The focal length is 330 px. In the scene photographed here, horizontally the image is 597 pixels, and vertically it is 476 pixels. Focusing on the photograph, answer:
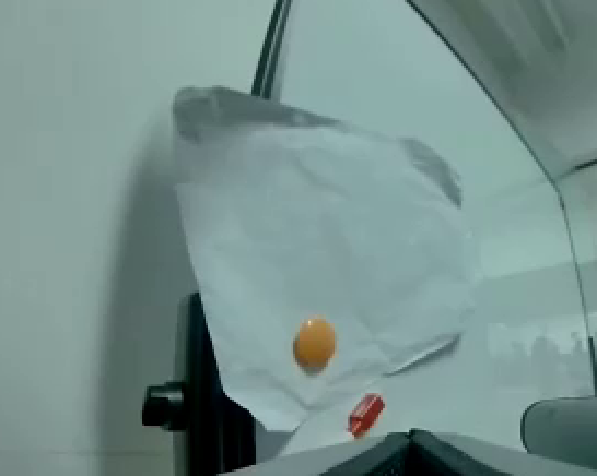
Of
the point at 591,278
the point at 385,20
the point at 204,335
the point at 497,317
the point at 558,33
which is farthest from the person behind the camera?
the point at 558,33

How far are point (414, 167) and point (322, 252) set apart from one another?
0.155 meters

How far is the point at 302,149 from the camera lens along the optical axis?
244 mm

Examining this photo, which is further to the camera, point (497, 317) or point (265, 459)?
point (497, 317)

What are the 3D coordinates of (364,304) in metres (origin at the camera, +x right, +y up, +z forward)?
(0.049, -0.051, 0.244)

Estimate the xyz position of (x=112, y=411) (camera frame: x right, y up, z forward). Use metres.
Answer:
(-0.253, -0.215, 0.393)

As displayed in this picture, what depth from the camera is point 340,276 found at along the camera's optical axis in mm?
238

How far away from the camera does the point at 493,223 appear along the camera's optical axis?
0.465 m

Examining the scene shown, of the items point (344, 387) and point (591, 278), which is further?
point (591, 278)

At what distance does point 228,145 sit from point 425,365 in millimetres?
241

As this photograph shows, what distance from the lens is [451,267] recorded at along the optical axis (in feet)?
1.020

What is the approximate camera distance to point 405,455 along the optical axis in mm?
86

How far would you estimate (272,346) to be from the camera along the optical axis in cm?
19.0

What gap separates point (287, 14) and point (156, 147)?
1.098 feet

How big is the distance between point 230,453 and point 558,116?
280.9 centimetres

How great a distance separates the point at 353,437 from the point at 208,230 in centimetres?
15.9

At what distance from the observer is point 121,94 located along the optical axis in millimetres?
533

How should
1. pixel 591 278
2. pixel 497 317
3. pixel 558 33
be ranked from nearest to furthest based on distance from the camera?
pixel 497 317, pixel 591 278, pixel 558 33

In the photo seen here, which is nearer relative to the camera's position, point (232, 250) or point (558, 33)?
point (232, 250)

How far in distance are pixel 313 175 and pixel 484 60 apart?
9.281ft

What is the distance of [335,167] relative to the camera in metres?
0.260

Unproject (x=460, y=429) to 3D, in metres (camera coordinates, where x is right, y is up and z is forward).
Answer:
(0.154, -0.195, 0.270)

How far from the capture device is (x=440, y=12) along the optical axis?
183.6 cm
